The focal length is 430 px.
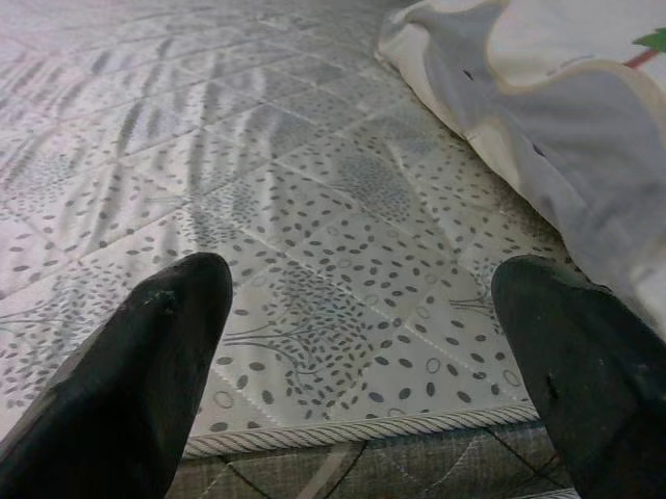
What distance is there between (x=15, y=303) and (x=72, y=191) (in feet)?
0.398

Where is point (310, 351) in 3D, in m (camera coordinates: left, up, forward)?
(0.015, -0.063, 0.258)

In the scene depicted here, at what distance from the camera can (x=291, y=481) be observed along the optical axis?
21.8 cm

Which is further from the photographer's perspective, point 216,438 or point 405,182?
point 405,182

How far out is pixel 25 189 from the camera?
0.348m

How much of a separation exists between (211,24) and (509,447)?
2.569 feet

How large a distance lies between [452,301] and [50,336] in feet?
0.851

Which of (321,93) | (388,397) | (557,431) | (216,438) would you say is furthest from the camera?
(321,93)

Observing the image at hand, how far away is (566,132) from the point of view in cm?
31.5

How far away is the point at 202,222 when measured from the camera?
337mm

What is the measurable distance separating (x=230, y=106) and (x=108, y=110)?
132 millimetres

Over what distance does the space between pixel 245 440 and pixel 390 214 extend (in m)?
0.229

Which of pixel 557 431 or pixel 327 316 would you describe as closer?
pixel 557 431

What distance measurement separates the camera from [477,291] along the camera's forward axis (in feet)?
1.039

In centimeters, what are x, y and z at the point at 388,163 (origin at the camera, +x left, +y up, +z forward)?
(-5.6, 9.0, 44.7)

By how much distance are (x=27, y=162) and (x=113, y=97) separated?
0.499 feet

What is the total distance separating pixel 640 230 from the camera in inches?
9.90

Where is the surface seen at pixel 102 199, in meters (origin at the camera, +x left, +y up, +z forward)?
(0.193, 0.041, 0.347)

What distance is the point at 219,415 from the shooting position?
0.223 m

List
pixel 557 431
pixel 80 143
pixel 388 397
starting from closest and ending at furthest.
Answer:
pixel 557 431 → pixel 388 397 → pixel 80 143

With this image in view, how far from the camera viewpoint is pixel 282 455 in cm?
21.7

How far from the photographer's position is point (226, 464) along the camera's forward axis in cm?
21.2

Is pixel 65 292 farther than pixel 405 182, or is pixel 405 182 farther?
pixel 405 182
